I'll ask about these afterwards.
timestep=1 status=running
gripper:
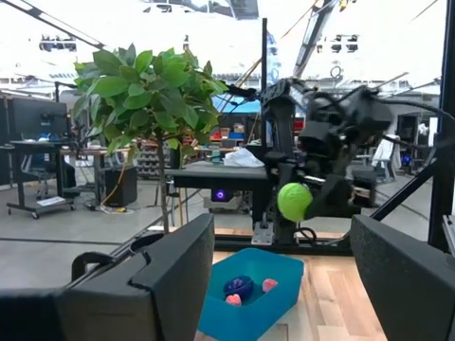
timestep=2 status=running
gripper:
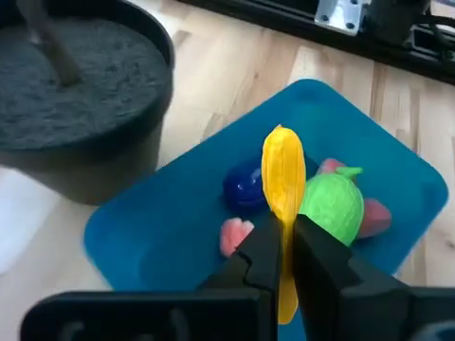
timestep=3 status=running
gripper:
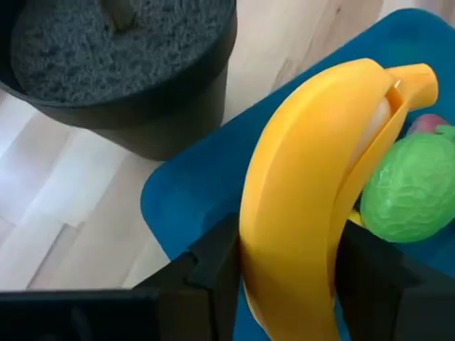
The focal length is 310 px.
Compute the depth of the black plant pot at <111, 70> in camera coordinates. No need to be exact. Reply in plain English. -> Depth: 15 centimeters.
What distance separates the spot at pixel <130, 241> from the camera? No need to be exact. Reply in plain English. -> That's 24 centimeters.
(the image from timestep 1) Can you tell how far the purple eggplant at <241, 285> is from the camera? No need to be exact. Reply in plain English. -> 56 centimeters, roughly.
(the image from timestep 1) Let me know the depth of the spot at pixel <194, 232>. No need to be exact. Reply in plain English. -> I'd estimate 9 centimeters.
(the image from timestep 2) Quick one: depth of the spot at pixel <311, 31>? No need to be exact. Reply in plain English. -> Its depth is about 35 centimeters.
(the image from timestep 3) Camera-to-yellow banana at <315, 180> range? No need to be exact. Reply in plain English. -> Its depth is about 8 centimeters.
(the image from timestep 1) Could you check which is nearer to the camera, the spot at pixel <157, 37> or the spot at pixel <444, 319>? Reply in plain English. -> The spot at pixel <444, 319>, I think.
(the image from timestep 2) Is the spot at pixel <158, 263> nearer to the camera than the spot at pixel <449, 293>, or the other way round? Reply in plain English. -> That would be the spot at pixel <449, 293>.
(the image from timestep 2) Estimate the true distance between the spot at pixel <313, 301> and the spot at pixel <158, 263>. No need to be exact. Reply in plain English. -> Close to 17 centimeters.
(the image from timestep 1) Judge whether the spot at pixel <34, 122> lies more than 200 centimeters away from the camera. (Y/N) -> Y
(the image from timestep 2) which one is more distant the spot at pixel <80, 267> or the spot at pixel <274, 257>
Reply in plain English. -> The spot at pixel <80, 267> sits farther back.
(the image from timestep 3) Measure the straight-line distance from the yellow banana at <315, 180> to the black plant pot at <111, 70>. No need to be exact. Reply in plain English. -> About 12 centimeters.
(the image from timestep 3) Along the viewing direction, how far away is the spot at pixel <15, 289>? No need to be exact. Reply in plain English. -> Its depth is about 24 centimeters.
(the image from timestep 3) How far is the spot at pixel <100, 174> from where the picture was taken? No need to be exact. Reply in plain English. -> I'd estimate 27 centimeters.
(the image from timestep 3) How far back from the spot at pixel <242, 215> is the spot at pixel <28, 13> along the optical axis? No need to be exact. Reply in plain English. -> Just about 9 centimeters.
